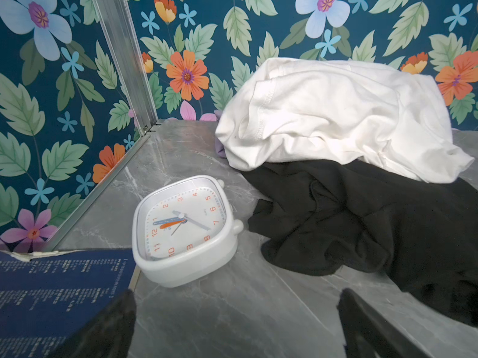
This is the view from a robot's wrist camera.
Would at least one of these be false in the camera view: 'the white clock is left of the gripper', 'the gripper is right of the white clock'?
no
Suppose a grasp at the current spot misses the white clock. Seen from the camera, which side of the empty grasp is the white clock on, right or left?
left
